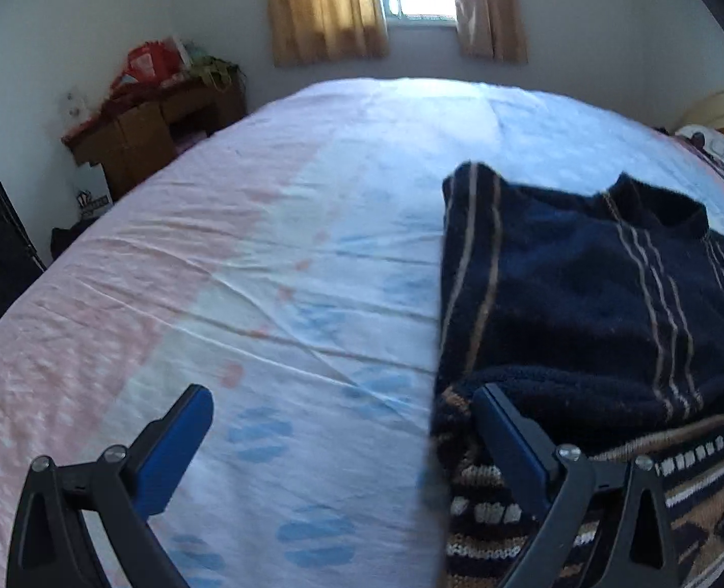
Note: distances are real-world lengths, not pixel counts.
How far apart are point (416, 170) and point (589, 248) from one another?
0.637 ft

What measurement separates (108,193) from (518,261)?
70.74 inches

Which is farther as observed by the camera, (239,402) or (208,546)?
(239,402)

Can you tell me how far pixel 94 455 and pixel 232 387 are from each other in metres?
0.095

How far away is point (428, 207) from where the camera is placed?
249 mm

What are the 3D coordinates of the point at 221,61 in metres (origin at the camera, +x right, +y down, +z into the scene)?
(-0.930, -1.623, 1.546)

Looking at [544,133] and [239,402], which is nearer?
[239,402]

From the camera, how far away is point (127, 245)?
245mm

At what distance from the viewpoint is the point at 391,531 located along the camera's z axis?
0.091m

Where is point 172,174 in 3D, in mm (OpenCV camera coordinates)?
(-285, -186, 386)

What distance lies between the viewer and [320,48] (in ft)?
4.819

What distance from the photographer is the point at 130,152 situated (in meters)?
1.041

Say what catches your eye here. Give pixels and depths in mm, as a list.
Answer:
- bed (246,281): 200 mm
- dark navy knitted sweater (578,296): 134 mm
- wooden dresser (155,123): 1134 mm

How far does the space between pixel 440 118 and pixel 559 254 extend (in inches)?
15.57

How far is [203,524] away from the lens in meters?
0.090

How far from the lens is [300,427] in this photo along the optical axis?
0.415 feet

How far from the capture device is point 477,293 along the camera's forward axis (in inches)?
5.79
